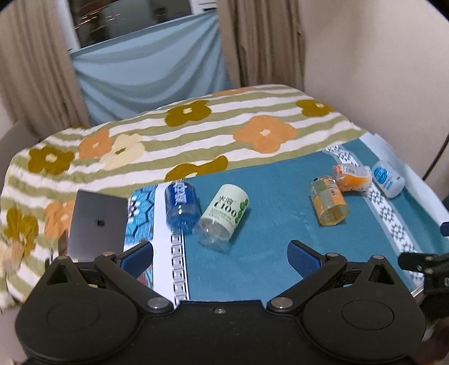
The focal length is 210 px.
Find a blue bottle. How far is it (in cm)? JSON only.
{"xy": [183, 210], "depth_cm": 35.9}
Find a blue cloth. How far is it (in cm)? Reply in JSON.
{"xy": [159, 65], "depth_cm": 125.1}
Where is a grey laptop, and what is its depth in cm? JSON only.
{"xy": [100, 216], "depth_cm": 63.4}
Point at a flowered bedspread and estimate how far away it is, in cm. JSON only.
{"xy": [237, 128], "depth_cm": 94.2}
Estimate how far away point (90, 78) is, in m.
1.130
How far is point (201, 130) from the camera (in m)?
0.970
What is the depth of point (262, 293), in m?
0.300
